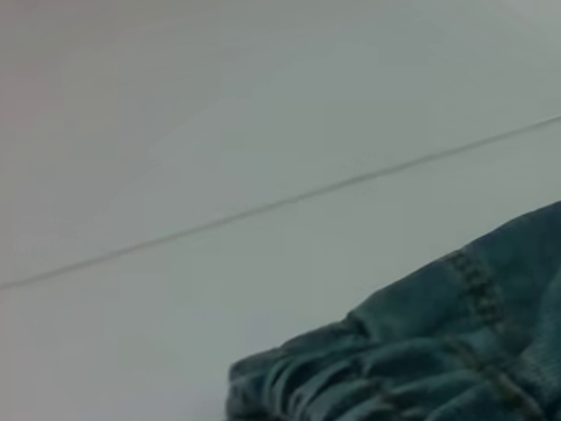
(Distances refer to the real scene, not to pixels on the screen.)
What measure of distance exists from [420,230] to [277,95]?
188mm

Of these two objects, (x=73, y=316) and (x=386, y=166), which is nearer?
(x=73, y=316)

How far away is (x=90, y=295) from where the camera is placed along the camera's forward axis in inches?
16.41

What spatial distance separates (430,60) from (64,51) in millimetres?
255

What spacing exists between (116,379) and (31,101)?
12.08 inches

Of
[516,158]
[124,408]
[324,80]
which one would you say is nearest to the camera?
[124,408]

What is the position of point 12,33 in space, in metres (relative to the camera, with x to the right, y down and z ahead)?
(-0.196, -0.129, 0.751)

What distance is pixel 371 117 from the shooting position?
1.800 feet

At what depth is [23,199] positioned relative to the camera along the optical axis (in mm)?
505

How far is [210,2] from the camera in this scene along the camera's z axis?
0.772 meters

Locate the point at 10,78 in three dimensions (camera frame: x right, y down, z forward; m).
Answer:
(-0.176, -0.085, 0.666)

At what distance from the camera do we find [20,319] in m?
0.406

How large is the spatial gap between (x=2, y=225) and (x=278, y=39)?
0.878 feet

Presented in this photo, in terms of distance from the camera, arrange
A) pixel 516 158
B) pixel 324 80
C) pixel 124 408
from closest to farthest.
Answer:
pixel 124 408
pixel 516 158
pixel 324 80

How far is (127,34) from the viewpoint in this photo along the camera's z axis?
717 millimetres

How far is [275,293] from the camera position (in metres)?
0.402

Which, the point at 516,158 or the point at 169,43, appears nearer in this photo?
the point at 516,158

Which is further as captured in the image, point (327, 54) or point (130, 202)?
point (327, 54)

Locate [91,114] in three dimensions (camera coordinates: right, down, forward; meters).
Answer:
(-0.111, -0.056, 0.596)

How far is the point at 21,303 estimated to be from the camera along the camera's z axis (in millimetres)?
417

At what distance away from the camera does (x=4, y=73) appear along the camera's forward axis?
0.674 m

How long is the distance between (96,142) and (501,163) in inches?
8.78

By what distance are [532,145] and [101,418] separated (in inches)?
10.39
